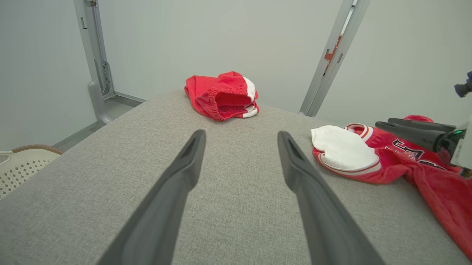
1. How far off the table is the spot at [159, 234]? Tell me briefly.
Measured up from the table, the spot at [159, 234] is at 141 mm.
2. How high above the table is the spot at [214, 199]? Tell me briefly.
The spot at [214, 199] is 0 mm above the table.
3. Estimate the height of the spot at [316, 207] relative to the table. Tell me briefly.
The spot at [316, 207] is 146 mm above the table.
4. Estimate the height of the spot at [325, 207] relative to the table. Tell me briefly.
Relative to the table, the height of the spot at [325, 207] is 148 mm.
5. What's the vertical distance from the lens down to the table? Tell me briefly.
The camera is 204 mm above the table.
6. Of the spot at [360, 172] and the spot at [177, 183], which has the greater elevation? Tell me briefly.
The one that's higher is the spot at [177, 183].
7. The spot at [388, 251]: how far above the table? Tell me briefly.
The spot at [388, 251] is 0 mm above the table.
